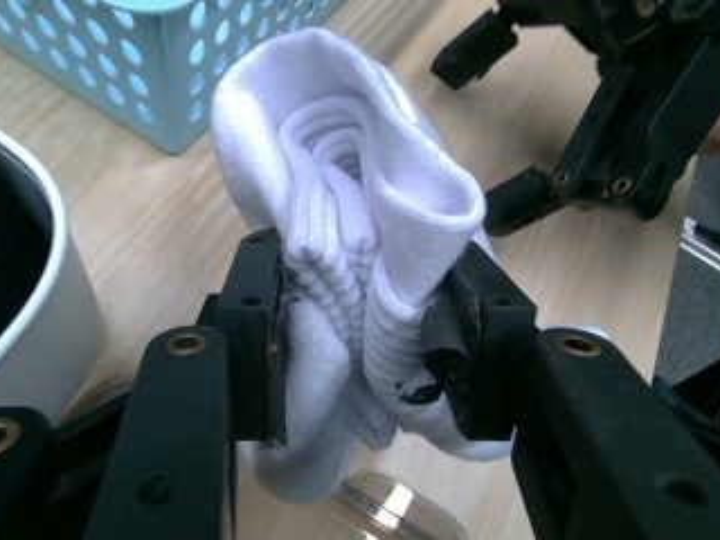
What's the camera depth reading for the rolled white sock at pixel x=356, y=212 in mm? Format: JSON
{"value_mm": 89}

The spot at pixel x=689, y=298 closer than the spot at pixel x=619, y=145? Format: JSON
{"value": false}

What depth would a depth sensor at the camera report for the spot at pixel x=181, y=129 in mm? Format: JSON
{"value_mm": 198}

